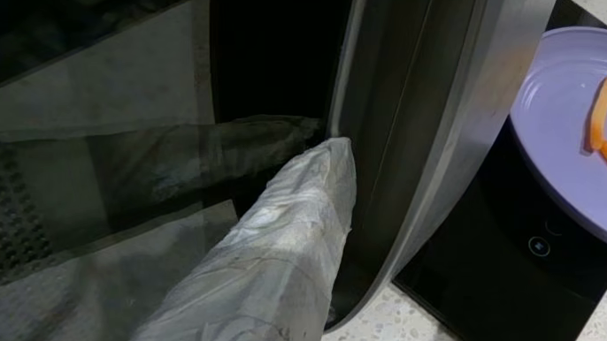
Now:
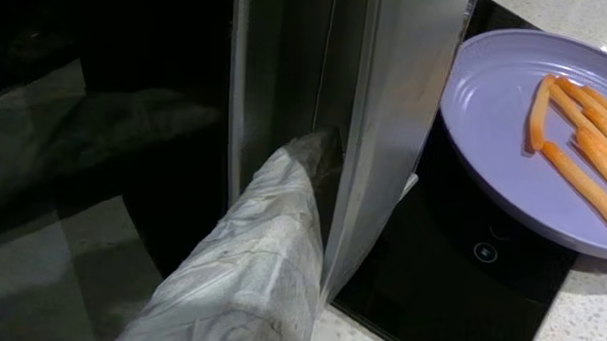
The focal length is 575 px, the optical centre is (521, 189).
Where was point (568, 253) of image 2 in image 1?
out of view
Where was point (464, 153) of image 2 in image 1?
[525, 147]
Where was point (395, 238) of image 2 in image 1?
[455, 226]
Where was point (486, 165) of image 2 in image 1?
[545, 161]
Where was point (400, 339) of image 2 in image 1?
[454, 322]
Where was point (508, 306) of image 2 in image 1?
[556, 300]
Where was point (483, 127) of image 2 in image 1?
[545, 123]
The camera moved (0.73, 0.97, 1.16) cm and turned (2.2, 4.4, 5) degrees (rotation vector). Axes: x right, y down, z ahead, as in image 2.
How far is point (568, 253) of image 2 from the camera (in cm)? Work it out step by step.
Same point in image 1: out of view, so can't triangulate
Depth ≈ 31.5 cm
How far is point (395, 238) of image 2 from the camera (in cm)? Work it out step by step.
Same point in image 1: (455, 226)
Lens distortion: small
With the camera's turn undone = (455, 226) rotated by (-2.2, -4.4, -5) degrees = (414, 256)
Shift in x = 414 - 395 = 19 px
Pixels from centre = 414 - 521 = -107 px
Depth = (focal length * move right - pixels from centre * move ahead) / shift = (575 * 0.73 - (-107) * 1.16) / 19 = (419.75 - (-124.12)) / 19 = 543.87 / 19 = 28.6 cm
